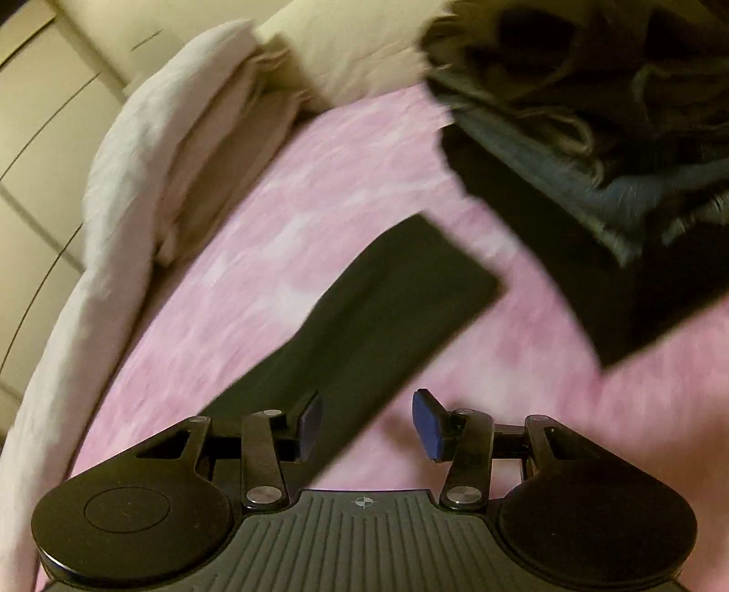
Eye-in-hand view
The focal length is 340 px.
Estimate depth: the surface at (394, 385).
6.4 inches
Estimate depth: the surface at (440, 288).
7.1 inches
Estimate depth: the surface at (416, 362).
6.4 inches
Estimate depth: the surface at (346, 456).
6.0 inches
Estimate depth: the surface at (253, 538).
1.8 inches
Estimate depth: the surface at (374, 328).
7.4 inches
